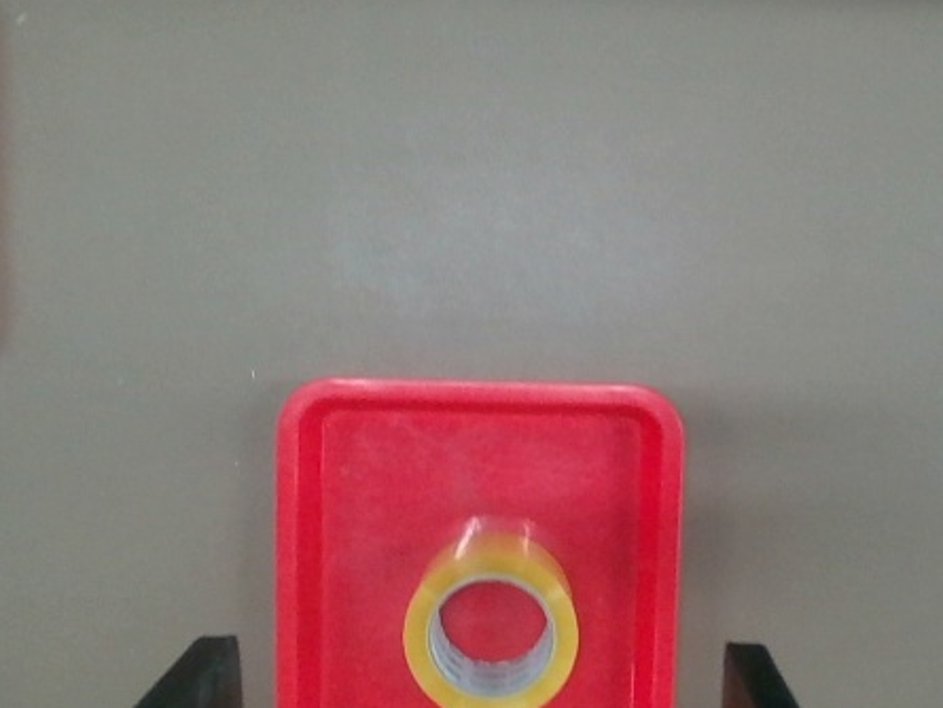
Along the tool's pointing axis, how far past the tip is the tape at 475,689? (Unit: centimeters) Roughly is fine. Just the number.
35
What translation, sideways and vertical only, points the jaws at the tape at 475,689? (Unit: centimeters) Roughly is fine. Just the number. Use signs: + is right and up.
(-3, -19)
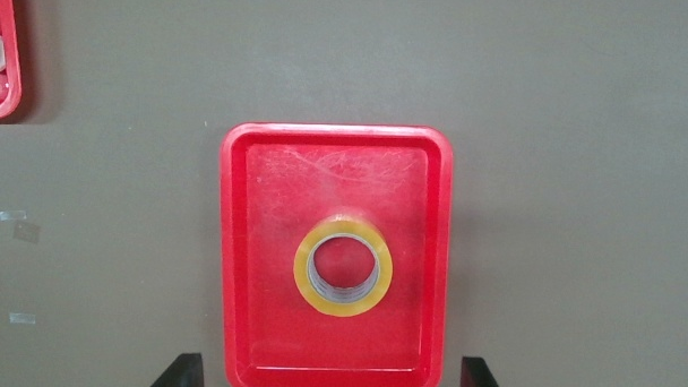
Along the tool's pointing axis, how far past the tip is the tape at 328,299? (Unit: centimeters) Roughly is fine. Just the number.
33
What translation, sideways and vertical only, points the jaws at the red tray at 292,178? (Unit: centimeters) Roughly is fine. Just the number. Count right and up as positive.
(-7, 5)
